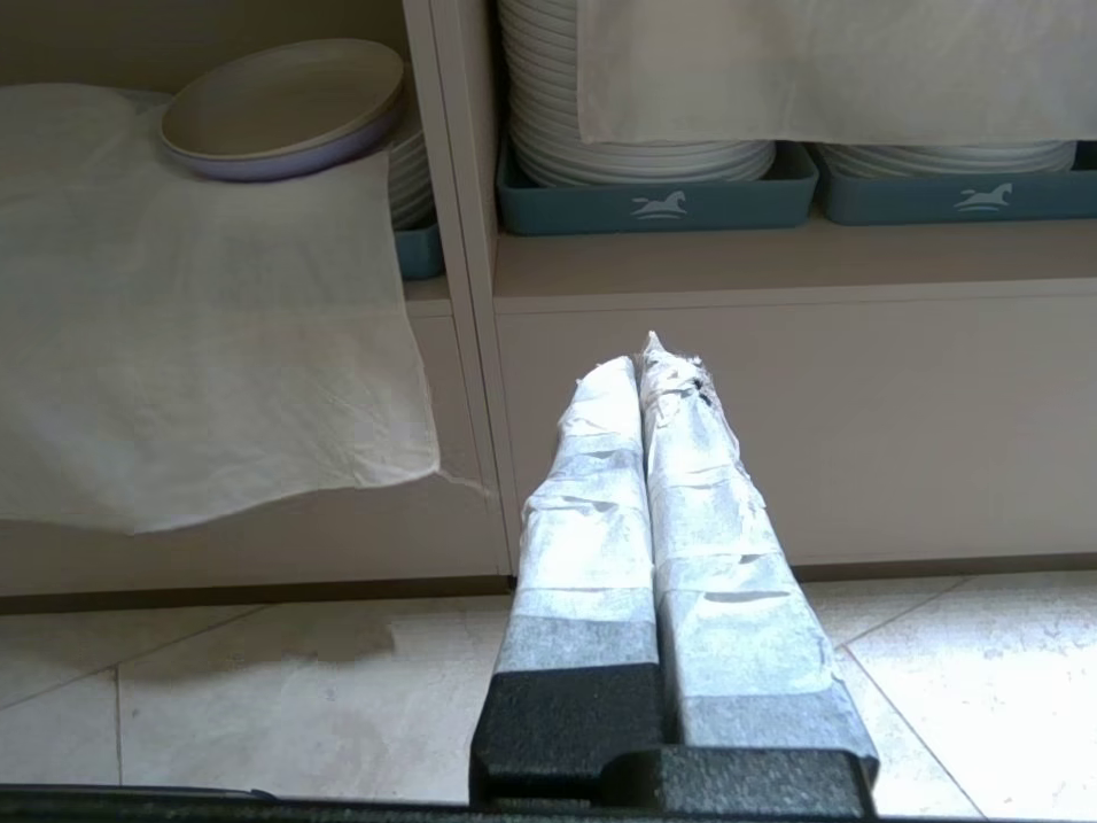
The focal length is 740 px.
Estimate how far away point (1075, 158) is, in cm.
59.1
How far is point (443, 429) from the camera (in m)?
0.633
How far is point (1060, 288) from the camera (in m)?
0.550
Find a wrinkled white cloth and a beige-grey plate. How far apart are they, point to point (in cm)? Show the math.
Wrinkled white cloth: pixel (104, 333), depth ≈ 54.5 cm
Beige-grey plate: pixel (281, 106), depth ≈ 60.4 cm
Offset across the image ≈ 22.1 cm
Depth offset = 60.4 − 54.5 = 5.9 cm
Straight-line distance = √(offset across the image² + depth offset²) = √(22.1² + 5.9²) = 22.9 cm
